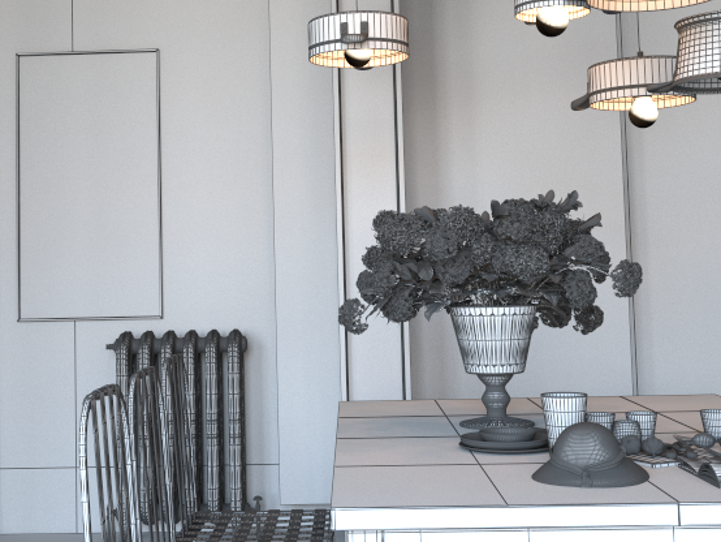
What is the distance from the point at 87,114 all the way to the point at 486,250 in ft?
10.5

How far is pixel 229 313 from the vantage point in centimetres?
564

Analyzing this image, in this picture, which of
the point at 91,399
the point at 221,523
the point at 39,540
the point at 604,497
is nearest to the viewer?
the point at 604,497

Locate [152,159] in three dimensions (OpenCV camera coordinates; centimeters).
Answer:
(-103, -55, 564)

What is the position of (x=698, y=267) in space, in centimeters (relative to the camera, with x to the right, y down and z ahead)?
(162, -2, 567)

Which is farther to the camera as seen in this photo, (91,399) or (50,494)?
(50,494)

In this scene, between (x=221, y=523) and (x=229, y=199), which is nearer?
(x=221, y=523)

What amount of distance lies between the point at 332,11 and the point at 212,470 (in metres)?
2.14

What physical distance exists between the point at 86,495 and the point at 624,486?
104cm

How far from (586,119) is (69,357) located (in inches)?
108

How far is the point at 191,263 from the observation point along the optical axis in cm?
564

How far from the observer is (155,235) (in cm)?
563

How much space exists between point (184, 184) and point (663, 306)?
239 cm

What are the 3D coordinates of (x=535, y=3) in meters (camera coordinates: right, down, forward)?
(0.46, -0.71, 3.04)

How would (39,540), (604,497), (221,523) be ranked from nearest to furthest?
1. (604,497)
2. (221,523)
3. (39,540)

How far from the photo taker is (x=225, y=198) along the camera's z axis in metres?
5.65

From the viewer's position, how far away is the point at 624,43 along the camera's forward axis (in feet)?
18.6

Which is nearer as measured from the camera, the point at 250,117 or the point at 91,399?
the point at 91,399

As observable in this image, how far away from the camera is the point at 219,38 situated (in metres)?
5.65

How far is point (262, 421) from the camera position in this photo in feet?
18.5

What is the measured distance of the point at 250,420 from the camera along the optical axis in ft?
18.5

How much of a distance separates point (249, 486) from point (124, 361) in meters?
0.90

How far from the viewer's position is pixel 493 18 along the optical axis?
5490 millimetres
